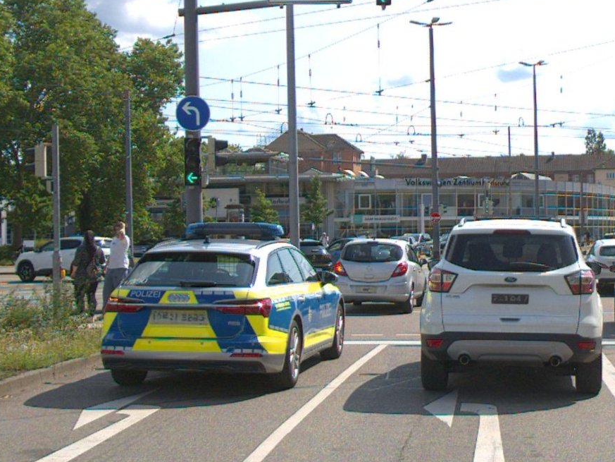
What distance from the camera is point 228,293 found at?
10.8 m

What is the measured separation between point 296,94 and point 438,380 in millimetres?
17462

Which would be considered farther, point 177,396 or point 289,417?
point 177,396

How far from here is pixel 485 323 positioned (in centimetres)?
1037

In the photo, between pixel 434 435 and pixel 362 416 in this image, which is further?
pixel 362 416

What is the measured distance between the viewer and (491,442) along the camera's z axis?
333 inches

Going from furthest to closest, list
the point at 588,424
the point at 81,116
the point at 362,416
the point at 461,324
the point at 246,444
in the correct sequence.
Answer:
the point at 81,116 > the point at 461,324 > the point at 362,416 > the point at 588,424 > the point at 246,444

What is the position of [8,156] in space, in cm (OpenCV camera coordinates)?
(-2024, -481, 8068)

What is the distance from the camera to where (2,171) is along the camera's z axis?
80156mm

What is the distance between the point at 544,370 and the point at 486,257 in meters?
1.31

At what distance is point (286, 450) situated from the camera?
8.29m

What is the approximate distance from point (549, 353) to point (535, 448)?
217 cm

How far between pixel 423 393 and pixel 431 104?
58.2 metres

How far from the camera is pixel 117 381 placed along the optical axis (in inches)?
440

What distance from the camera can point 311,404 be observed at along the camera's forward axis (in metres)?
10.5

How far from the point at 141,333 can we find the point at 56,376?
209 centimetres

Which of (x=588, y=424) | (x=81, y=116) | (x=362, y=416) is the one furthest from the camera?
(x=81, y=116)

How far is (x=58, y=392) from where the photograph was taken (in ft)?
37.7

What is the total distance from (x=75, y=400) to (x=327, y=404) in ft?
7.93

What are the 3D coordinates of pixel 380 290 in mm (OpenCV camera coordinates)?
(1460, 1151, 22942)

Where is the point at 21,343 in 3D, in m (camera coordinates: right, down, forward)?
(-3.37, 1.26, 14.00)

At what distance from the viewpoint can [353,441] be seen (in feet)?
28.4

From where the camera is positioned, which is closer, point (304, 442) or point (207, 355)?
point (304, 442)
